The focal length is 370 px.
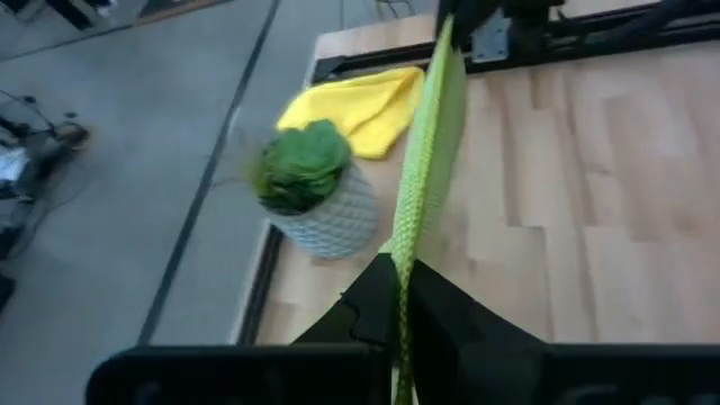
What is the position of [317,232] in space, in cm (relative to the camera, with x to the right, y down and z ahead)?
(-5.4, 3.1, 43.3)

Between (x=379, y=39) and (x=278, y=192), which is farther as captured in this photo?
(x=379, y=39)

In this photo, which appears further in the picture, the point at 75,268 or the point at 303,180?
the point at 75,268

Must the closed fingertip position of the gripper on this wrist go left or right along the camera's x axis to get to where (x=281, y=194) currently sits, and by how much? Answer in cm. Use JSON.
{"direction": "left", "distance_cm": 9.8}

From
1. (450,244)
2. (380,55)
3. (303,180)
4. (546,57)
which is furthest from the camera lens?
(380,55)

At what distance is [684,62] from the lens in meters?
0.480

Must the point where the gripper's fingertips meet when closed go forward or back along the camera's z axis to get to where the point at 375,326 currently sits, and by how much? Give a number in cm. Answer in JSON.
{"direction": "back", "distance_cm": 4.6}

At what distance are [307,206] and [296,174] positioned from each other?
3.7 centimetres

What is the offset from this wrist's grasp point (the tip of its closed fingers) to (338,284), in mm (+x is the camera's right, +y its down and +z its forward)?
(-44, 85, 378)

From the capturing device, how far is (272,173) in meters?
0.397

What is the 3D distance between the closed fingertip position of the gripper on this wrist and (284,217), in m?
0.312

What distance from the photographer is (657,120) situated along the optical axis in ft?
1.489

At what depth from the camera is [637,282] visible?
1.240ft

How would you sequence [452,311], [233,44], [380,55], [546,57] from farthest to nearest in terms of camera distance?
[233,44] > [380,55] > [546,57] > [452,311]

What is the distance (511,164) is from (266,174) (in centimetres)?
32.0

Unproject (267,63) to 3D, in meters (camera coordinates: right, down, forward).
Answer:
(-0.611, -0.908, 2.313)

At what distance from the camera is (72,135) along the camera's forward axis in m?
2.513

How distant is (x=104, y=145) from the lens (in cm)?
243.4

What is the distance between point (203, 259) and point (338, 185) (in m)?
1.507

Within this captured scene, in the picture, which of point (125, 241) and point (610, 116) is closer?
point (610, 116)

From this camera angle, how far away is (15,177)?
7.416 feet

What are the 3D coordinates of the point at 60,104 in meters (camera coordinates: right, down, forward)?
(-2.463, -0.829, 2.928)

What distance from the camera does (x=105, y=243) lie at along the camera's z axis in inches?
77.49

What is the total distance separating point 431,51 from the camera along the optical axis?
2.007 feet

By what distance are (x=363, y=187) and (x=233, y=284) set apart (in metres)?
1.314

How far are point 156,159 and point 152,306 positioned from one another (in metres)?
0.947

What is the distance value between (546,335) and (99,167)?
108.23 inches
